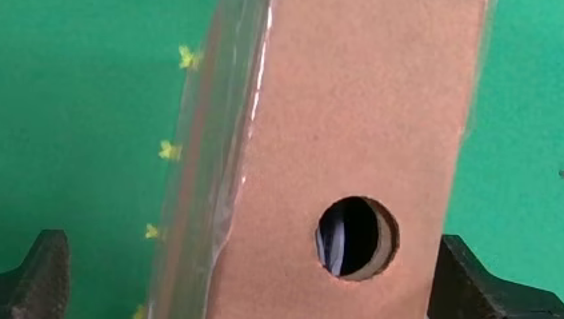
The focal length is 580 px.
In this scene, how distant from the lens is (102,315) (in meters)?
0.342

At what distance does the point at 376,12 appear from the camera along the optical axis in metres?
0.128

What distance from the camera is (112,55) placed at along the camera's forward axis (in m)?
0.353

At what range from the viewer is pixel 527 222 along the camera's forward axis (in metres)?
0.406

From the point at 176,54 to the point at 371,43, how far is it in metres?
0.251

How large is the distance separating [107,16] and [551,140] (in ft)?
0.986

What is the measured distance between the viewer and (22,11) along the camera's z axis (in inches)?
13.59

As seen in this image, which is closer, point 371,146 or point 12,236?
point 371,146

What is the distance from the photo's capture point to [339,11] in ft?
0.415

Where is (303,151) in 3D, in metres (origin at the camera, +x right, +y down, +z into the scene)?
(0.004, -0.001, 0.122)

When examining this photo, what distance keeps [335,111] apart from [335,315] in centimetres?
4.3

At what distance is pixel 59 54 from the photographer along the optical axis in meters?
0.347

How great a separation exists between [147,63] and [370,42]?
253mm

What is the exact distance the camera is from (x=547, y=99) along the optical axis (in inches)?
16.30

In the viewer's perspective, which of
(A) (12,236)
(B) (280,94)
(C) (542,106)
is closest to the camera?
(B) (280,94)

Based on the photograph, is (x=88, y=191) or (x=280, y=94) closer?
(x=280, y=94)

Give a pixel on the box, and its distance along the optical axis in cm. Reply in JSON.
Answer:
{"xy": [340, 132], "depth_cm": 12.5}

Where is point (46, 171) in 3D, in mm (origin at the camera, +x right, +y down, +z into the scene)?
(-144, 7, 341)
